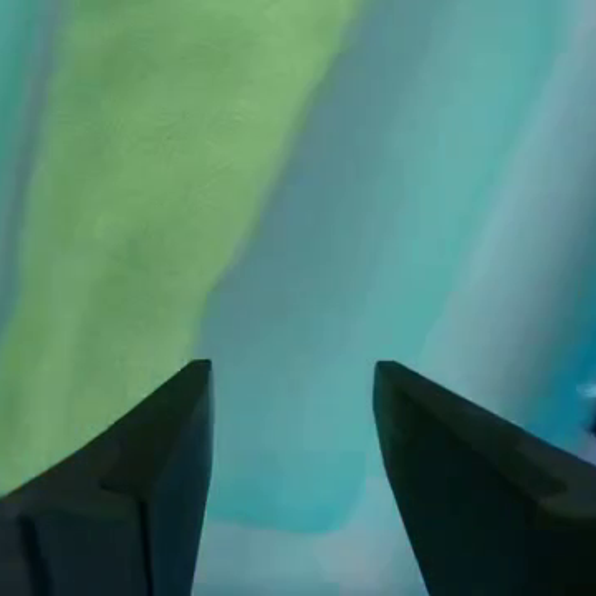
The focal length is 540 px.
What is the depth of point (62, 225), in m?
0.17
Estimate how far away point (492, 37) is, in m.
0.18
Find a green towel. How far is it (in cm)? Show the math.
Position in the image: (187, 76)
Edges: (33, 180), (223, 271)
Span in the image = sqrt((223 - 33)^2 + (271 - 180)^2) = 211 px
True span ≈ 6.7 cm
Distance = focal length * true span / span in the image = 540 * 6.7 / 211 = 17.1 cm
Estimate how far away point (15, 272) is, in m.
0.17
